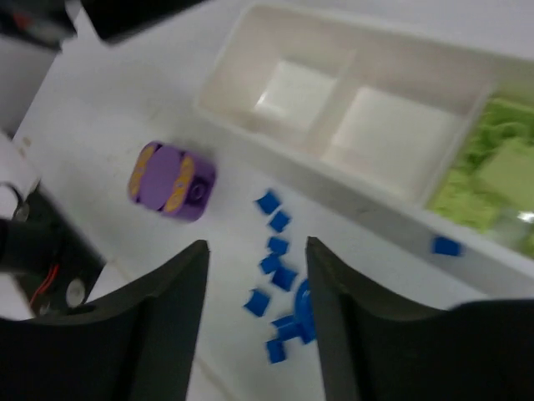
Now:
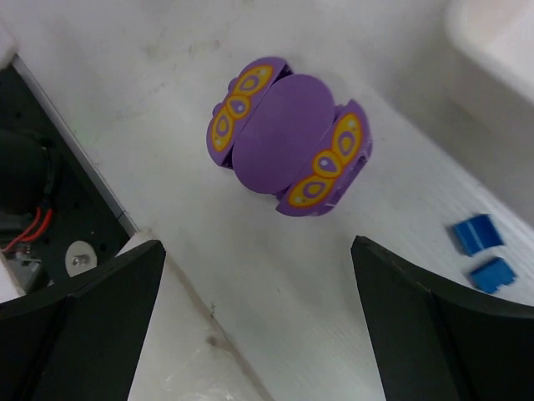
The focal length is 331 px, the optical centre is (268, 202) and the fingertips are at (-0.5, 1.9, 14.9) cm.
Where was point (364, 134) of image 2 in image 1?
[194, 164]
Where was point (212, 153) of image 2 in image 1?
[131, 197]
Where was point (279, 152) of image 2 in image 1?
[160, 186]
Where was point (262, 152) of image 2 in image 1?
[152, 188]
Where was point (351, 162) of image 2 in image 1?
[191, 179]
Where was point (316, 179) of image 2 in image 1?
[176, 193]
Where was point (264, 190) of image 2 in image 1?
[155, 207]
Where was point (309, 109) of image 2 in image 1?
[169, 161]
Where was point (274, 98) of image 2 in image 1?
[155, 160]
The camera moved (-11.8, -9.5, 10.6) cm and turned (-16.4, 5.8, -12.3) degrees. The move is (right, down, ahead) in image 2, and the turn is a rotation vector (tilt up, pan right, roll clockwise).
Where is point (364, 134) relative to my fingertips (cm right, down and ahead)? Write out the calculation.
In image 1: (194, 164)
Lens distortion: small
Corrected for the turn = (194, 164) rotated by (16.4, -5.8, 12.3) degrees = (172, 39)
Parallax in x = 172 - 364 = -192 px
Pixels from centre = 172 - 268 = -96 px
Depth = (focal length * move right - pixels from centre * move ahead) / parallax = (331 * (-11.8) - (-96) * 10.6) / (-192) = (-3905.8 - (-1017.6)) / (-192) = -2888.2 / (-192) = 15.0 cm
Right of the camera = (x - centre x) * depth / focal length = (364 - 268) * 15.0 / 331 = 4.4 cm
Down from the camera = (y - centre y) * depth / focal length = (134 - 202) * 15.0 / 331 = -3.1 cm
From the fingertips = (right, down, depth) - fingertips = (4.4, -3.1, 15.0) - (-0.5, 1.9, 14.9) = (4.9, -5.0, 0.1) cm
Is that point where the fingertips would close? no
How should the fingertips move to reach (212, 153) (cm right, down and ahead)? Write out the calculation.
In image 1: (131, 197)
Lens distortion: small
Corrected for the turn = (131, 197) rotated by (16.4, -5.8, 12.3) degrees = (95, 60)
Parallax in x = 95 - 212 = -117 px
Pixels from centre = 95 - 268 = -173 px
Depth = (focal length * move right - pixels from centre * move ahead) / parallax = (331 * (-11.8) - (-173) * 10.6) / (-117) = (-3905.8 - (-1833.8)) / (-117) = -2072 / (-117) = 17.7 cm
Right of the camera = (x - centre x) * depth / focal length = (212 - 268) * 17.7 / 331 = -3.0 cm
Down from the camera = (y - centre y) * depth / focal length = (153 - 202) * 17.7 / 331 = -2.6 cm
From the fingertips = (right, down, depth) - fingertips = (-3.0, -2.6, 17.7) - (-0.5, 1.9, 14.9) = (-2.5, -4.5, 2.8) cm
Is that point where the fingertips would close? no
